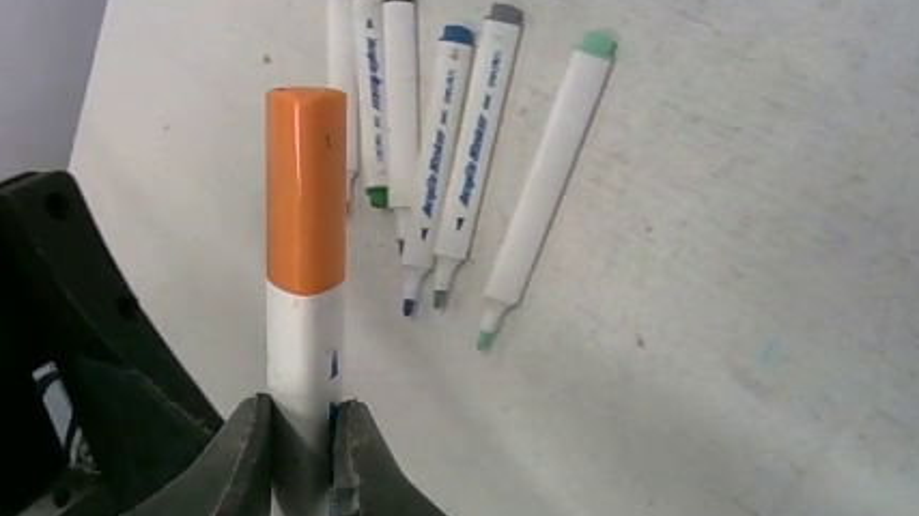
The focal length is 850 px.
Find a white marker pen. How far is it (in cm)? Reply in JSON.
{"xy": [455, 46], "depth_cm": 31.6}
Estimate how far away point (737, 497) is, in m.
0.232
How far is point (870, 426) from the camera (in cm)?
20.6
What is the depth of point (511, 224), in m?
0.288
